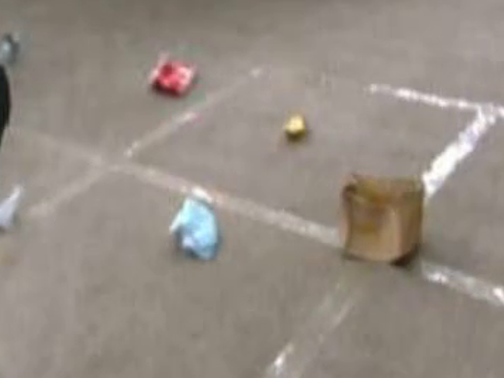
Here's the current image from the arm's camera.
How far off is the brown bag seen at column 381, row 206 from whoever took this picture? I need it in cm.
Estimated at 112.7 centimeters.
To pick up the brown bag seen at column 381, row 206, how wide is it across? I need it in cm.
roughly 12.8 centimeters
